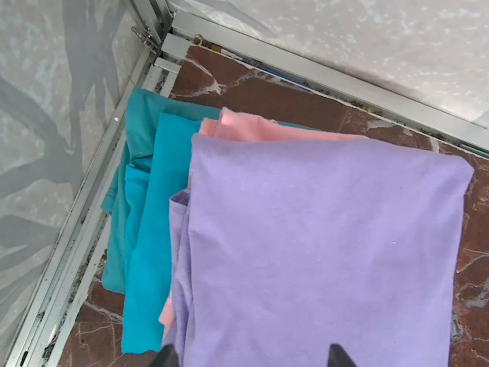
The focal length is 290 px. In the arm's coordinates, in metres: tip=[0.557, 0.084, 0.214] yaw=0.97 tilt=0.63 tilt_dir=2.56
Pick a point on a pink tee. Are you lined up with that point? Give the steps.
Pink tee: pixel (243, 126)
Going straight down, the gripper lands at: (252, 298)
Gap right in the picture ≈ -0.006 m
Gap up in the picture ≈ 0.128 m
Picture right, in the arm's axes = (cos(yaw), sin(yaw)) = (cos(0.97), sin(0.97)) = (0.565, 0.825)
Picture up, in the arm's axes = (-sin(yaw), cos(yaw)) = (-0.825, 0.565)
Move = gap right × picture right + gap up × picture up = -0.006 × (0.565, 0.825) + 0.128 × (-0.825, 0.565) = (-0.109, 0.067) m
New position = tip + move = (0.557, 0.084) + (-0.109, 0.067) = (0.448, 0.151) m
Length of the move = √((-0.109)² + 0.067²) = 0.128 m
Lined up (within 0.02 m)? 0.128 ≥ 0.02, so no
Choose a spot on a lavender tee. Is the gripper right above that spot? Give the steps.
Lavender tee: pixel (319, 261)
Going straight down, the gripper lands at: (252, 298)
Gap right in the picture ≈ 0.051 m
Gap up in the picture ≈ 0.024 m
Picture right, in the arm's axes = (cos(yaw), sin(yaw)) = (cos(0.97), sin(0.97)) = (0.565, 0.825)
Picture up, in the arm's axes = (-sin(yaw), cos(yaw)) = (-0.825, 0.565)
Move = gap right × picture right + gap up × picture up = 0.051 × (0.565, 0.825) + 0.024 × (-0.825, 0.565) = (0.009, 0.056) m
New position = tip + move = (0.557, 0.084) + (0.009, 0.056) = (0.566, 0.140) m
Length of the move = √(0.009² + 0.056²) = 0.057 m
Lined up (within 0.02 m)? 0.057 ≥ 0.02, so no
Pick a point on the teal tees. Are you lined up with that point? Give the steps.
Teal tees: pixel (148, 226)
Going straight down, the gripper lands at: (252, 298)
Gap right in the picture ≈ -0.085 m
Gap up in the picture ≈ 0.052 m
Picture right, in the arm's axes = (cos(yaw), sin(yaw)) = (cos(0.97), sin(0.97)) = (0.565, 0.825)
Picture up, in the arm's axes = (-sin(yaw), cos(yaw)) = (-0.825, 0.565)
Move = gap right × picture right + gap up × picture up = -0.085 × (0.565, 0.825) + 0.052 × (-0.825, 0.565) = (-0.091, -0.041) m
New position = tip + move = (0.557, 0.084) + (-0.091, -0.041) = (0.466, 0.043) m
Length of the move = √((-0.091)² + (-0.041)²) = 0.100 m
Lined up (within 0.02 m)? 0.100 ≥ 0.02, so no
